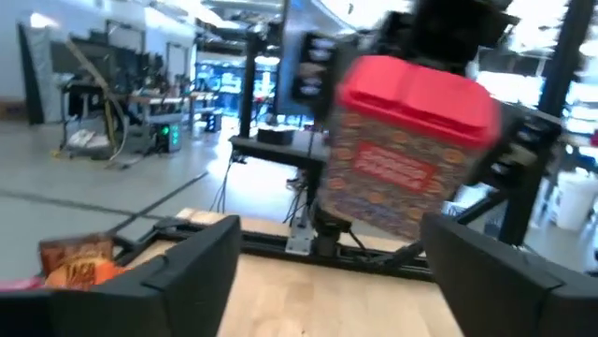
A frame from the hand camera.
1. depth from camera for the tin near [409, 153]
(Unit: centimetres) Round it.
13cm
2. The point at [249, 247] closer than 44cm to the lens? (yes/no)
no
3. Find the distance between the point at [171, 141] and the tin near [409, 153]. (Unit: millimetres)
5081mm
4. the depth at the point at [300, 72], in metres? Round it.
0.23m
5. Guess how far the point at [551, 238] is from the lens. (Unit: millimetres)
3314mm
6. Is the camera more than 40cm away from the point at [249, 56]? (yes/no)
yes
